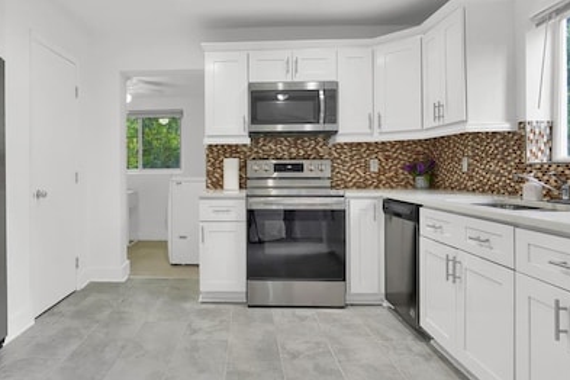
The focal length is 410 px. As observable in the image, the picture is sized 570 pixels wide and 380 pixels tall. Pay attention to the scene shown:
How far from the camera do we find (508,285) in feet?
6.14

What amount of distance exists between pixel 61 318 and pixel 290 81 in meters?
2.64

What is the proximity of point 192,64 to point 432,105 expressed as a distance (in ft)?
7.19

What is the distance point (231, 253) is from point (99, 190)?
1.55 metres

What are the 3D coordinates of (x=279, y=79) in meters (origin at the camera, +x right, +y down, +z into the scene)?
(-0.07, -0.98, 3.59)

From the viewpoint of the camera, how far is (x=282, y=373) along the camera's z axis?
2230 millimetres

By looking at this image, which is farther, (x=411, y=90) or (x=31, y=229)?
(x=411, y=90)

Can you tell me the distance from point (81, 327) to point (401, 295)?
2.26 meters

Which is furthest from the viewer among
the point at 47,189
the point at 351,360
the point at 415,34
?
the point at 415,34

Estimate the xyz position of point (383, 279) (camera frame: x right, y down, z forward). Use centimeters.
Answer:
(76, 71, 344)

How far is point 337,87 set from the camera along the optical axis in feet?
11.9

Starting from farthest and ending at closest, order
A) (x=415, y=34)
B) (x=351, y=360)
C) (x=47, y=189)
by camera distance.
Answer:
1. (x=415, y=34)
2. (x=47, y=189)
3. (x=351, y=360)

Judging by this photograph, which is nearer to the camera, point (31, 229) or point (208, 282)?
point (31, 229)

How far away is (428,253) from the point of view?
2649mm

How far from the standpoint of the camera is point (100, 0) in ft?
9.91

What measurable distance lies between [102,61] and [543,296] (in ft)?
12.6

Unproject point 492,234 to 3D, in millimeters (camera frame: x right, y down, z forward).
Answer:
(902, 193, 1981)

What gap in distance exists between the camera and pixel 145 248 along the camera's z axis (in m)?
5.70

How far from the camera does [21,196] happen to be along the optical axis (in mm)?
2573

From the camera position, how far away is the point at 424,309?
2.73 meters

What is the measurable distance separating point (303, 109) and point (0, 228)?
97.3 inches

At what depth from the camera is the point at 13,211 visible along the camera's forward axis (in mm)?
2484

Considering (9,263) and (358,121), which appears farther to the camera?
(358,121)
